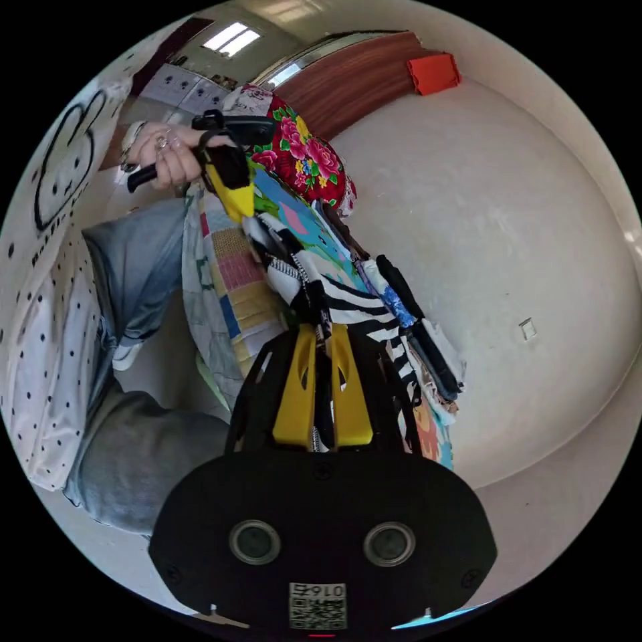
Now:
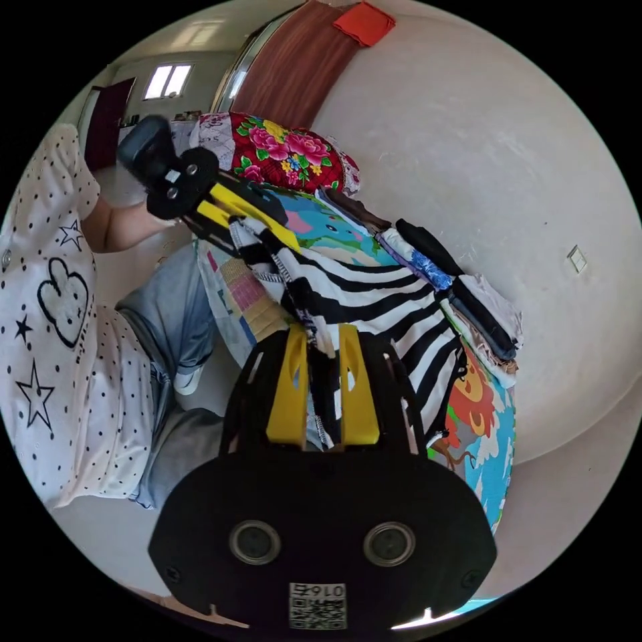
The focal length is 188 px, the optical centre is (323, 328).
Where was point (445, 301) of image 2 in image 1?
[404, 338]
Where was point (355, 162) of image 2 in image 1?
[355, 190]
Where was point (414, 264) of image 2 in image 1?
[384, 298]
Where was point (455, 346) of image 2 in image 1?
[412, 378]
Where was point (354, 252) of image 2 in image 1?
[338, 270]
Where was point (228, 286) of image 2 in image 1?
[217, 257]
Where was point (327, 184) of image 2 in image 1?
[326, 199]
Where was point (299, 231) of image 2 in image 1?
[296, 231]
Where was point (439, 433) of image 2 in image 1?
hidden
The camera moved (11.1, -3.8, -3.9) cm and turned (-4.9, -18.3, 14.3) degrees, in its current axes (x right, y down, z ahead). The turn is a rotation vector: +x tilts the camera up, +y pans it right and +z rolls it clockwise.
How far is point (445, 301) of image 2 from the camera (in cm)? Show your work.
Match in image 1: (404, 338)
Lens distortion: too large to triangulate
Estimated depth ≈ 89.2 cm
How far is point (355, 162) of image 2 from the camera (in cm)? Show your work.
Match in image 1: (355, 190)
Lens distortion: too large to triangulate
Estimated depth ≈ 135.3 cm
